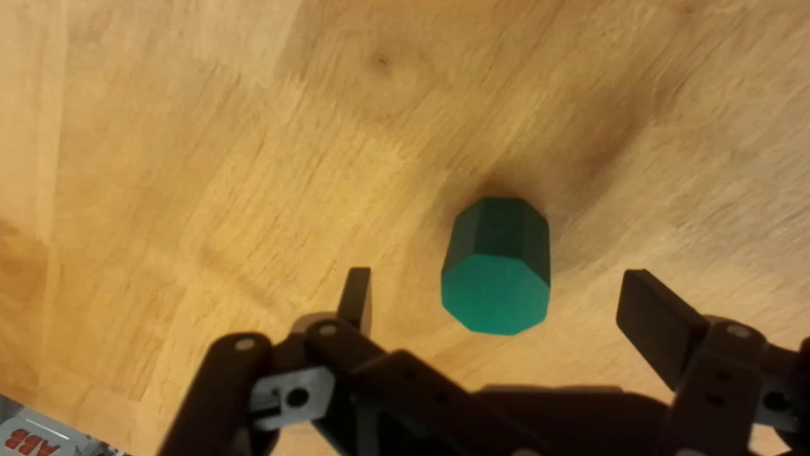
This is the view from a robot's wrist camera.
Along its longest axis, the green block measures 51 mm.
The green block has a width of 36 mm.
